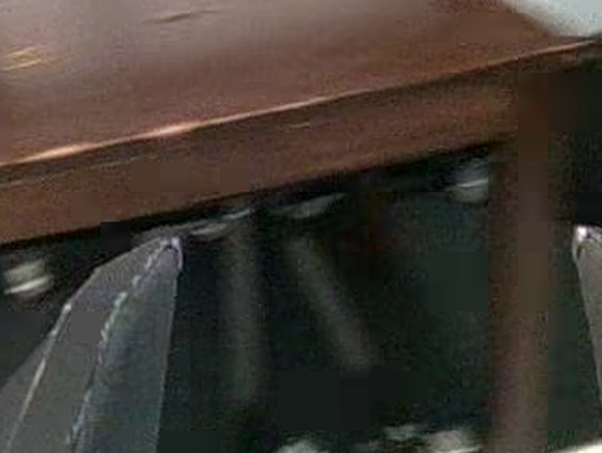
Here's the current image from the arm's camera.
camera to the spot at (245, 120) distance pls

The spot at (245, 120) sits about 48.1 centimetres away.

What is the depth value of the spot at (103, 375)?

Close to 7.8 centimetres.

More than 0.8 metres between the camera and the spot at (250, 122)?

no

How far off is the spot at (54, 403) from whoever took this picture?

7.0 centimetres, roughly.

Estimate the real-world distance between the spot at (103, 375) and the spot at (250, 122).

It comes to 41.2 centimetres.

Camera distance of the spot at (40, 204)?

I'd say 49.3 centimetres.

